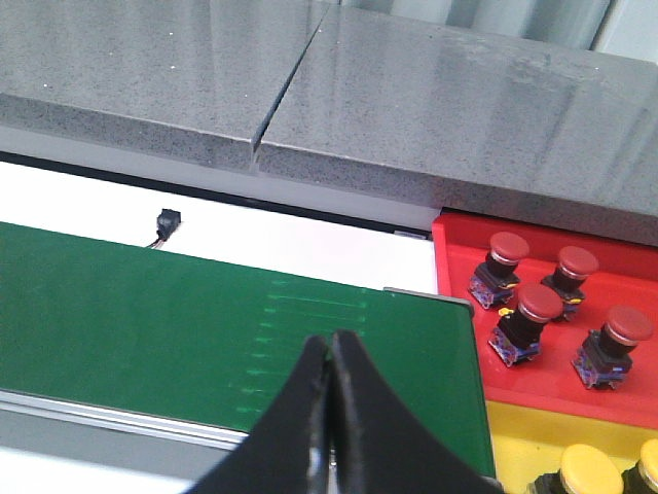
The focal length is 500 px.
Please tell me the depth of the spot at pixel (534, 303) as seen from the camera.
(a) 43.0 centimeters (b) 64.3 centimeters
a
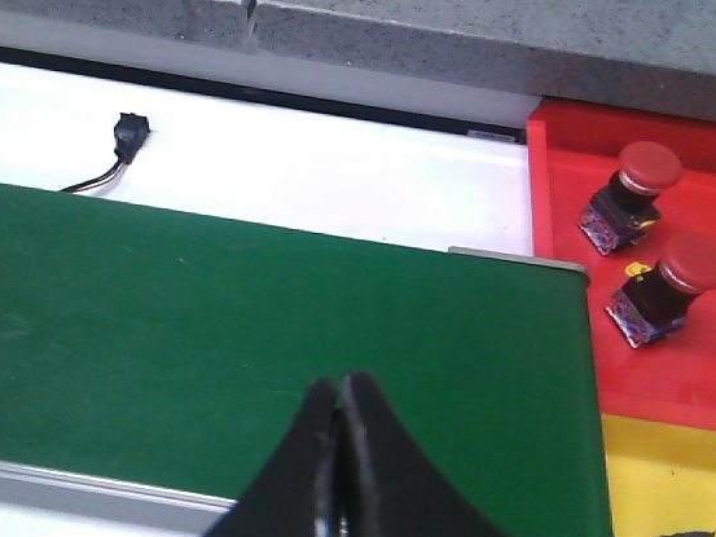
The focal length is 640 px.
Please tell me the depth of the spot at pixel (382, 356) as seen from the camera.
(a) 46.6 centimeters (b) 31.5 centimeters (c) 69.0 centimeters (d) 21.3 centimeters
b
